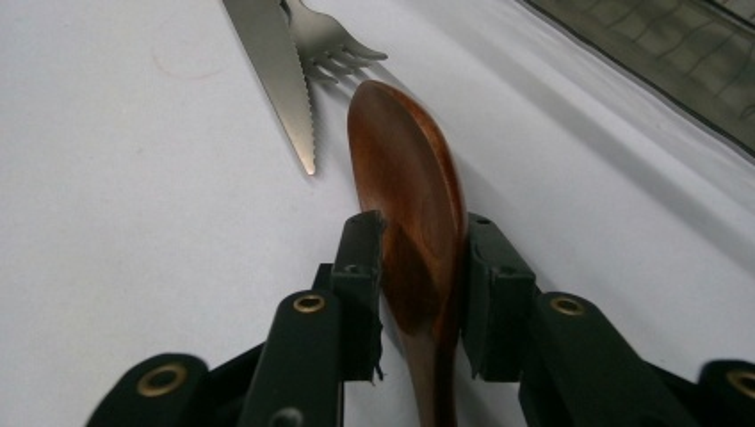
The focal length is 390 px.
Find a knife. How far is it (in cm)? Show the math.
Location: (259, 20)
Edges: (265, 88), (301, 72)
Apparent size = sqrt((301 - 265)^2 + (88 - 72)^2) = 39 px
Actual size: about 1.4 cm
Distance = focal length * actual size / apparent size = 390 * 1.4 / 39 = 14.0 cm
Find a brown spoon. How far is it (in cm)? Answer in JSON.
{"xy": [405, 173], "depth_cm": 8.6}
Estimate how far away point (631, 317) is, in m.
0.101
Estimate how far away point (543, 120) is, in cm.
12.5
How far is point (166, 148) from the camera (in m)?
0.133
